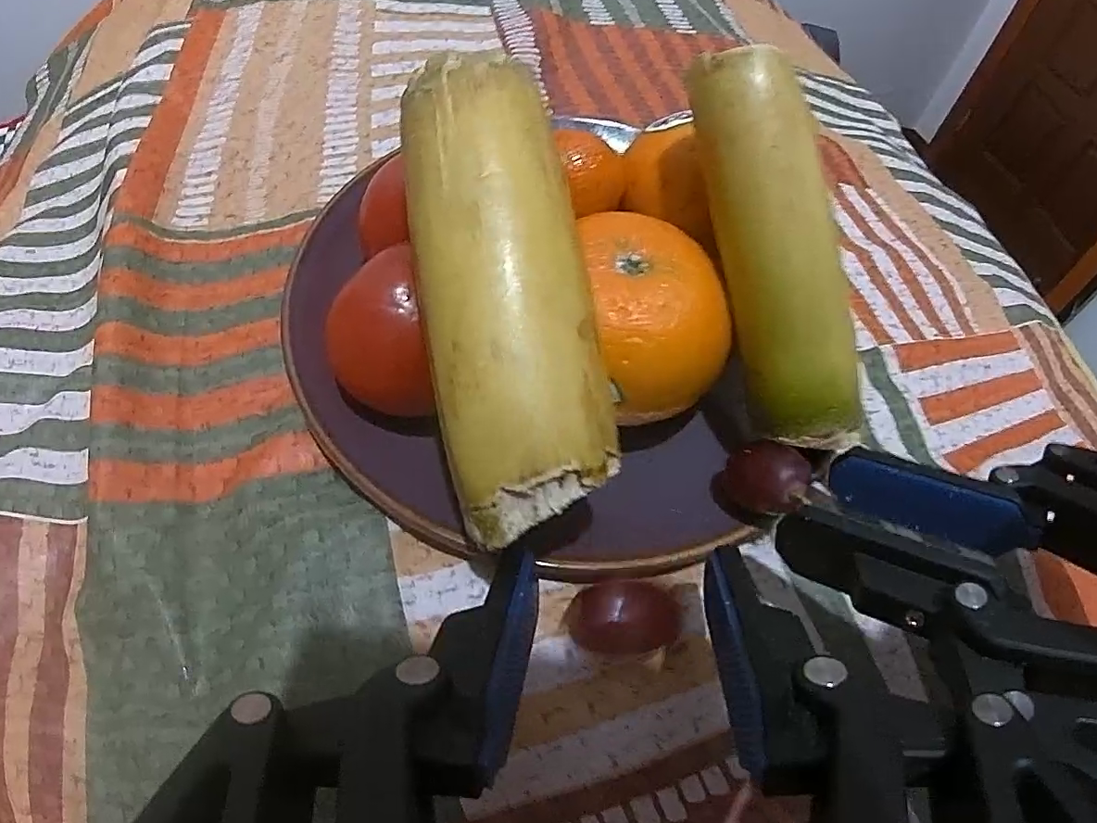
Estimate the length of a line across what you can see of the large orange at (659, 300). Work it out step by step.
Real size ≈ 5.5 cm
Endpoints: (643, 215), (681, 412)
Size in pixels = √((681 - 643)² + (412 - 215)²) = 201 px
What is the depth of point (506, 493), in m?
0.10
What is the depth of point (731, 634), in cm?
9.1
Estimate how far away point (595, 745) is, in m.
0.12
